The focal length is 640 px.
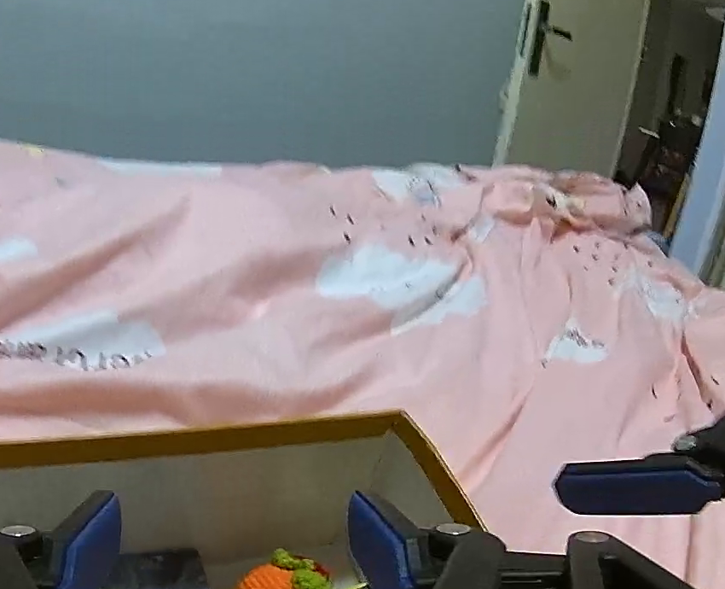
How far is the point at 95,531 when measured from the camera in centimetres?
10.7

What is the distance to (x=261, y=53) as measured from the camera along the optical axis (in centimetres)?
187.1

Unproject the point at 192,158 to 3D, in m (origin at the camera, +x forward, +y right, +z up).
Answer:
(1.914, -0.519, 0.432)

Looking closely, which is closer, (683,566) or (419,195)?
(683,566)

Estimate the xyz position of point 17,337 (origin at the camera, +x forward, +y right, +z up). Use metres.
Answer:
(0.460, -0.276, -0.032)

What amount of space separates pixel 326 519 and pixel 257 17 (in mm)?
1793

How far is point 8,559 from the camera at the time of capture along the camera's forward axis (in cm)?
8.0

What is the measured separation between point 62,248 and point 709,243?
3311 mm

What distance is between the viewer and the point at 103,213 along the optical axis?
60.1 centimetres

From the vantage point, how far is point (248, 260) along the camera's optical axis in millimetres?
599

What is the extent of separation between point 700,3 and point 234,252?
16.367 feet

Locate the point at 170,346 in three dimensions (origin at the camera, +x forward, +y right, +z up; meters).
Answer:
(0.510, -0.159, -0.043)

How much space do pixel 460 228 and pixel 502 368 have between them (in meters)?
0.395

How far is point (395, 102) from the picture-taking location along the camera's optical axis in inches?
82.54

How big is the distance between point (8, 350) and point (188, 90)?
61.24 inches

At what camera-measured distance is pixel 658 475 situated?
0.616 feet

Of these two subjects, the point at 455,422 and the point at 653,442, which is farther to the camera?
the point at 455,422

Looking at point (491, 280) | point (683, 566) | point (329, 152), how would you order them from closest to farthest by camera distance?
1. point (683, 566)
2. point (491, 280)
3. point (329, 152)

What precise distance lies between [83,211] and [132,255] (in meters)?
0.108

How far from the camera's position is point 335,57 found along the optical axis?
6.437 feet

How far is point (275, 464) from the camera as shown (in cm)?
30.5

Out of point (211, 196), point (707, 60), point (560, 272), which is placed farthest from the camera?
point (707, 60)

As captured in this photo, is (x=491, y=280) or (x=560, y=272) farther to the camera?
(x=560, y=272)
